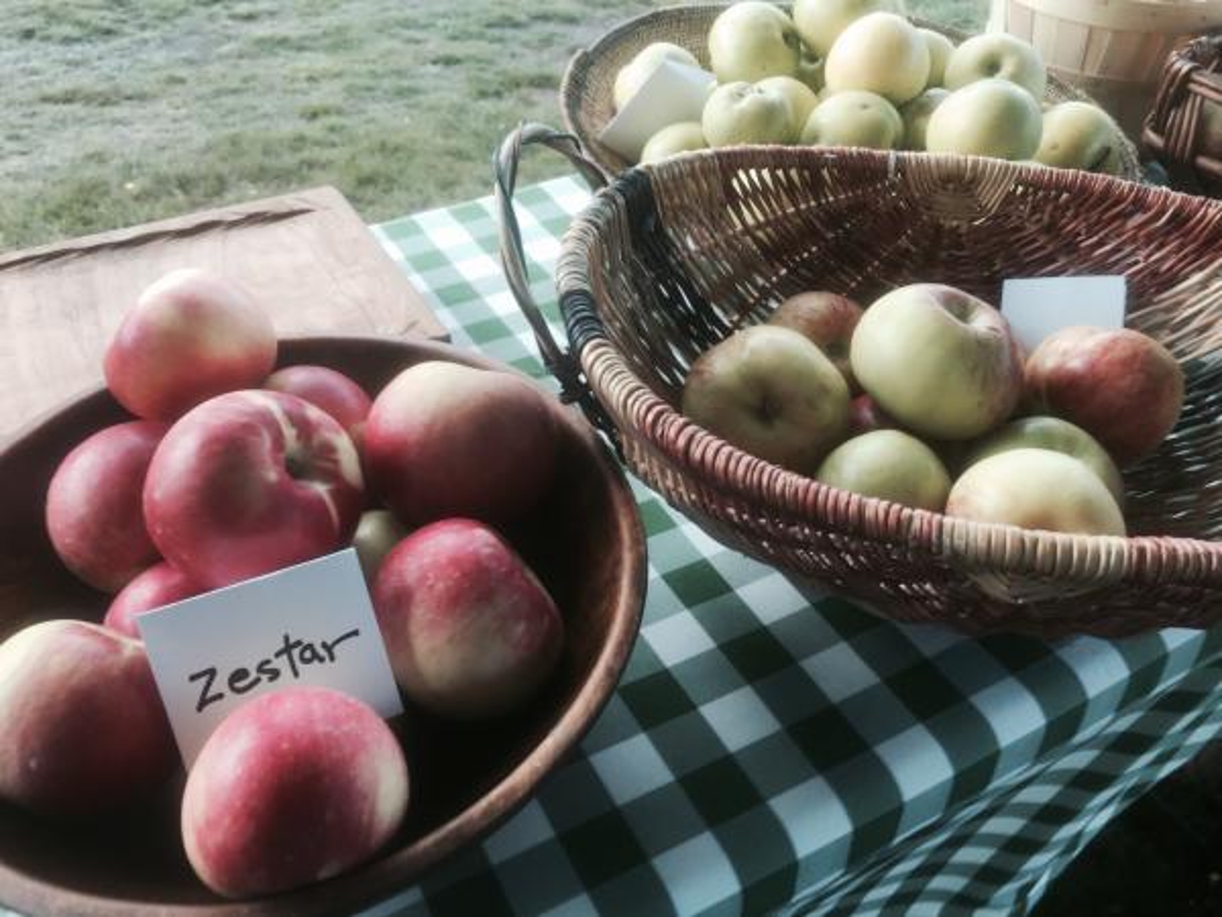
Could you estimate how far the woven basket handle seen at (518,259) is from the camera in meters? No need to be exact. -> ~0.64 m
What gripper opening do I need for the apple in basket seen at (292,791) in meters? No need to be exact. -> ~0.08 m
